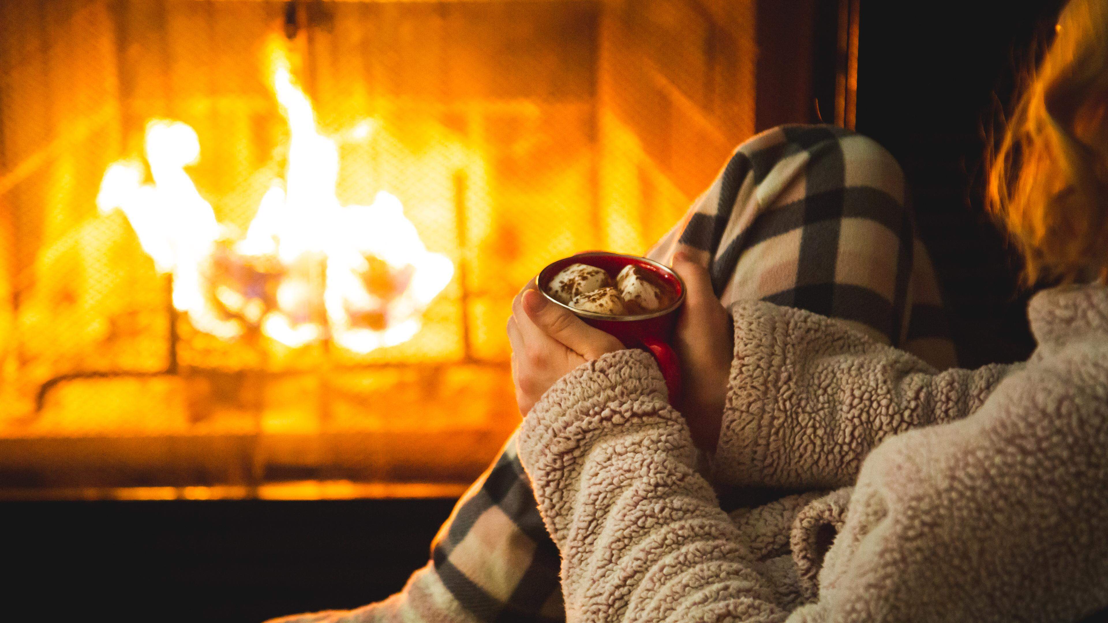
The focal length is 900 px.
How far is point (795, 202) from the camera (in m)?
0.731
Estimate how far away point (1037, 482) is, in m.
0.389
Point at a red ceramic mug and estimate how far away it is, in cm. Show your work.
Position in the image: (637, 325)
Edge pixels: (572, 256), (680, 375)
Apparent span = √((680 - 572)² + (375 - 256)²) = 161 px
Actual span ≈ 10.0 cm
Depth = focal length · actual span / apparent span = 900 · 10.0 / 161 = 55.9 cm
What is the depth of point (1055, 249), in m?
0.464
